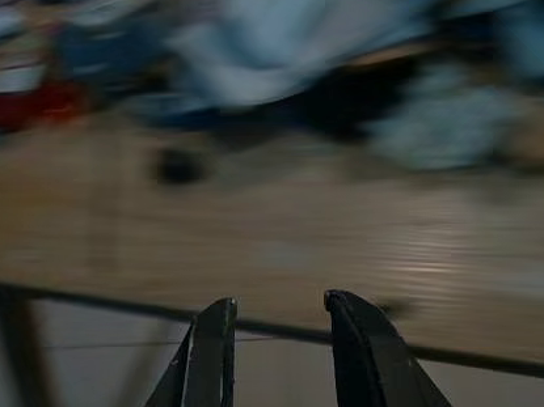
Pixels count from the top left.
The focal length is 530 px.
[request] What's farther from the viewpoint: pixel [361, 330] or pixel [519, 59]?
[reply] Pixel [519, 59].
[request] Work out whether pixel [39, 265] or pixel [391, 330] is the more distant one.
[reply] Pixel [39, 265].
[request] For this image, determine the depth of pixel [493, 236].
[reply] About 23.5 cm.
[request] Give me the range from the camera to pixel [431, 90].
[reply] About 29.2 cm.
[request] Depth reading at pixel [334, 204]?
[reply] About 26.1 cm.
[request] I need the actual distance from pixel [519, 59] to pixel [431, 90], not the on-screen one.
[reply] About 6.8 cm.
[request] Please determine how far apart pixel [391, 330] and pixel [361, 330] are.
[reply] About 0.5 cm.
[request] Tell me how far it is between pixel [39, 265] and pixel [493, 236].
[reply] About 21.0 cm.
